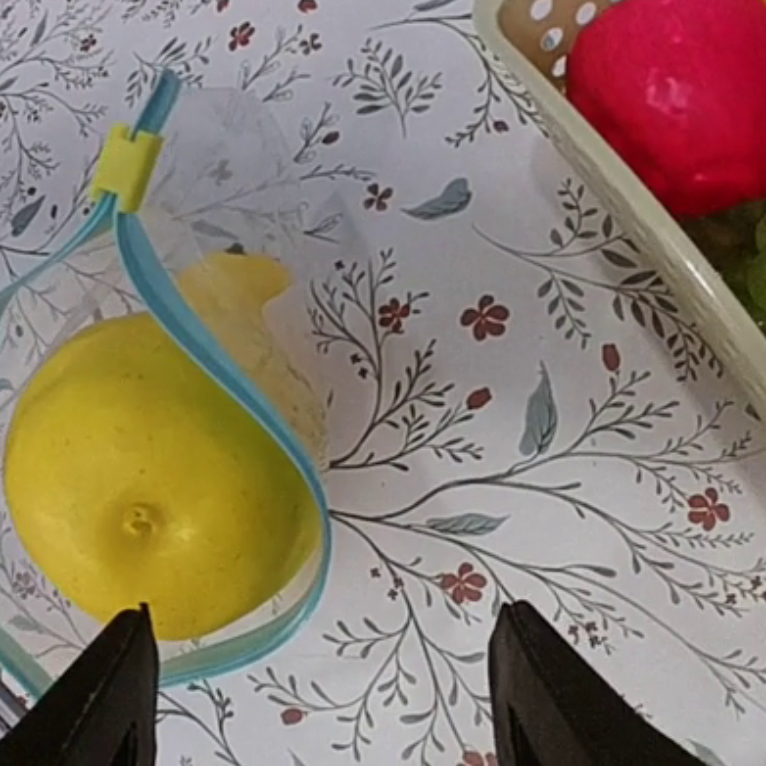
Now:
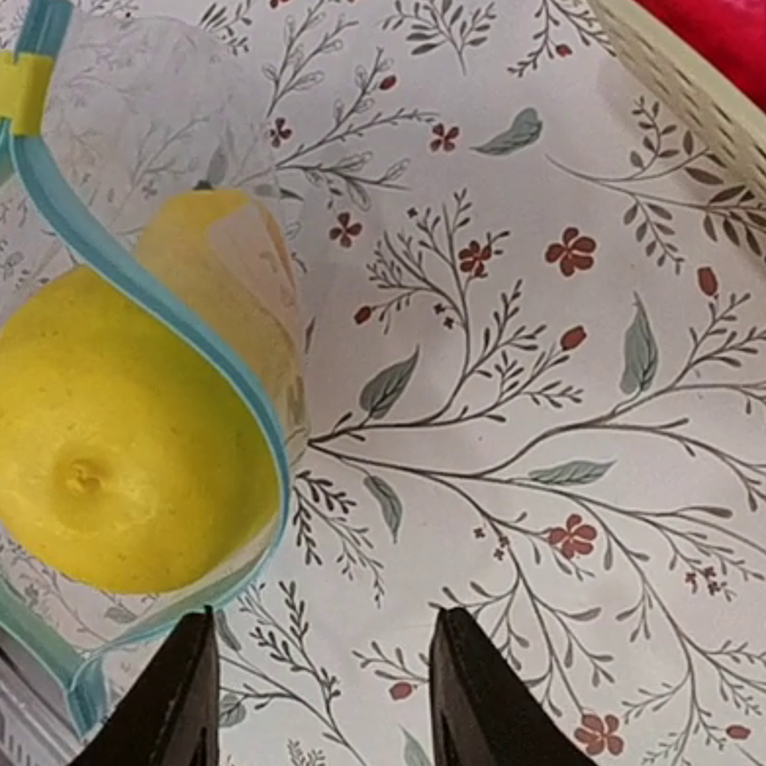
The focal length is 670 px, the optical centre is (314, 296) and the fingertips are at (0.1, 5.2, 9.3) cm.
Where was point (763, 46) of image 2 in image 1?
[682, 150]
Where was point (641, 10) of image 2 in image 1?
[572, 109]
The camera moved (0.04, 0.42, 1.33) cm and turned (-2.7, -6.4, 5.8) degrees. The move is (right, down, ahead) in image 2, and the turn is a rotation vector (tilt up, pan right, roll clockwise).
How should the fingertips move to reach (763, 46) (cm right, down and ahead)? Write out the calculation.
Match in image 1: (682, 150)
Lens distortion: too large to triangulate
Depth by eye ≈ 12.8 cm
Right of the camera ≈ 10.8 cm
Down from the camera ≈ -6.0 cm
Offset = (right, down, depth) - fingertips = (10.8, -6.0, 12.8) - (0.1, 5.2, 9.3) = (10.7, -11.2, 3.5) cm
Between the fingers? no
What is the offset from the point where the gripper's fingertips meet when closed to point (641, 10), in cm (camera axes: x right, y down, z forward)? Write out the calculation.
Match in image 1: (572, 109)
Lens distortion: too large to triangulate
Depth by eye ≈ 13.2 cm
Right of the camera ≈ 7.5 cm
Down from the camera ≈ -6.6 cm
Offset = (right, down, depth) - fingertips = (7.5, -6.6, 13.2) - (0.1, 5.2, 9.3) = (7.4, -11.8, 3.9) cm
Between the fingers? no
